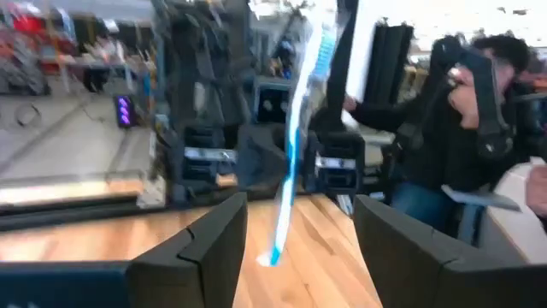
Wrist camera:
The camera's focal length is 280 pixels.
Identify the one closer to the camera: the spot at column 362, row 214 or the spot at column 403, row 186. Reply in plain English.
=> That would be the spot at column 362, row 214.
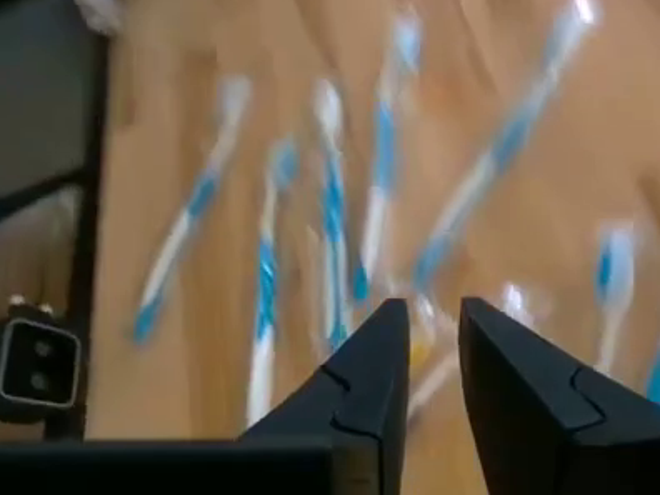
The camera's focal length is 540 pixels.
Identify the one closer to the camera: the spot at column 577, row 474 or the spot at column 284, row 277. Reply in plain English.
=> That would be the spot at column 577, row 474.
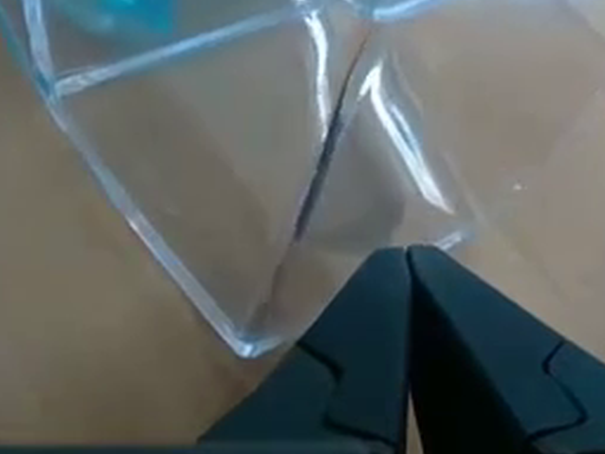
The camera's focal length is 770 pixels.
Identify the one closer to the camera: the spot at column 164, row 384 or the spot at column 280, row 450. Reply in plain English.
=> That would be the spot at column 280, row 450.
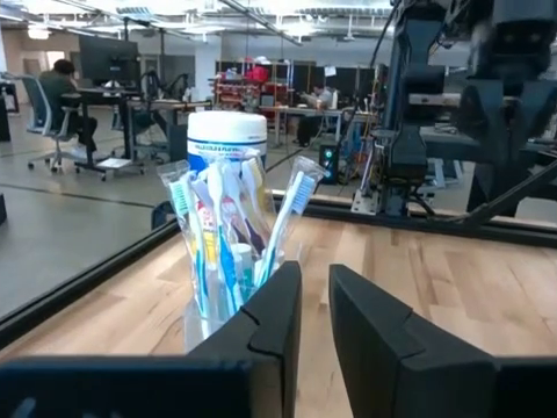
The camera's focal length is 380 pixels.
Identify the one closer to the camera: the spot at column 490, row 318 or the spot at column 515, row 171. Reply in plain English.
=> That would be the spot at column 490, row 318.
